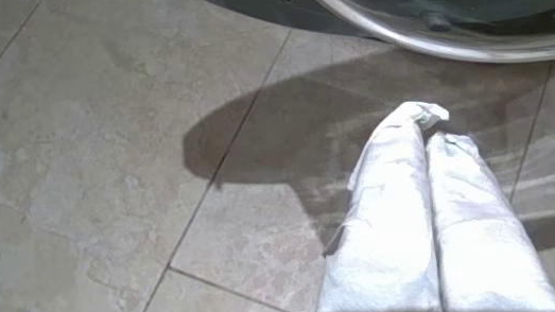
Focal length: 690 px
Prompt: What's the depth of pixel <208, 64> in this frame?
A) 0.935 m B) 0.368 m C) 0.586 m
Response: A

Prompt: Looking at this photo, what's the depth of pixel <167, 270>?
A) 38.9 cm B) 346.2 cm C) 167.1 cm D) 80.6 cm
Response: D

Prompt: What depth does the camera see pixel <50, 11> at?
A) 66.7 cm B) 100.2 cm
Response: B

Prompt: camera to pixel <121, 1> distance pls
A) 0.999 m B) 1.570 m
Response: A

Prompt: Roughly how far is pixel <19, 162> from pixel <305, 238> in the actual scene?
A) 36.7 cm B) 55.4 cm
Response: A

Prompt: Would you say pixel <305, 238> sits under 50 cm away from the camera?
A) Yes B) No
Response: B

